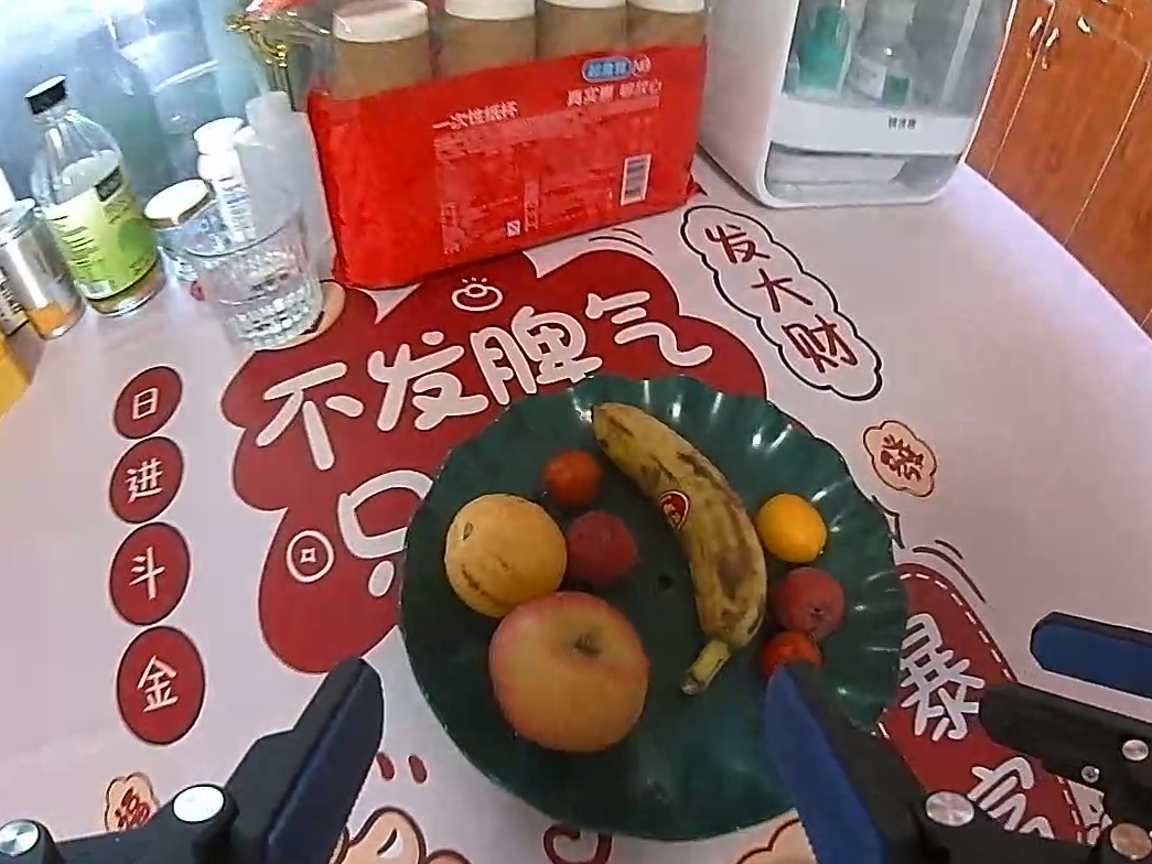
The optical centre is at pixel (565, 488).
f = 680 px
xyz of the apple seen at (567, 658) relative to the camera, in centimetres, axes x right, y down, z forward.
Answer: 0.0, 5.9, 24.6
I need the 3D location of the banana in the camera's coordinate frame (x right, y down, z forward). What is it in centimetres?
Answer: 6.7, 1.4, 30.2
